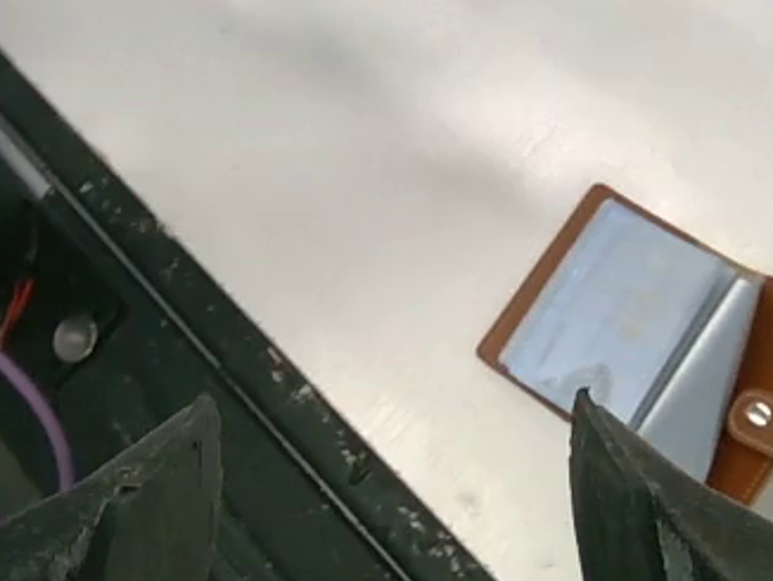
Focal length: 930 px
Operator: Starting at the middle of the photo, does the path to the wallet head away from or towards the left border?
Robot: Away from.
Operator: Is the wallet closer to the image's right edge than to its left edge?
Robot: Yes.
